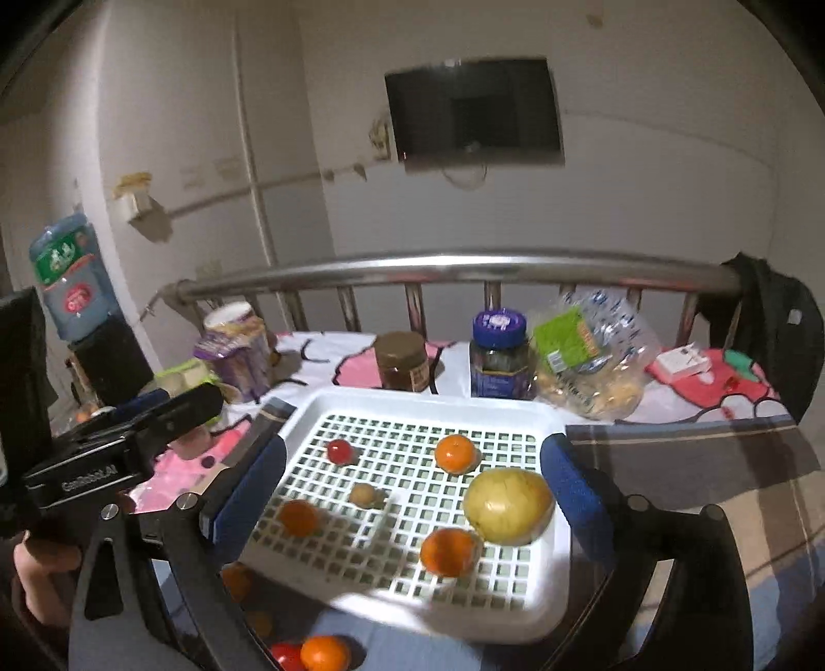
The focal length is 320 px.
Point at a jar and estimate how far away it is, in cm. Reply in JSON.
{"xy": [402, 360], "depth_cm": 41.6}
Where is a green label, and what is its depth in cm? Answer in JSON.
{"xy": [565, 343], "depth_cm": 34.2}
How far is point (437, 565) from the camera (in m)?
0.195
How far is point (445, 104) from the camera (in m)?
1.113
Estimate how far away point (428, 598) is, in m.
0.192
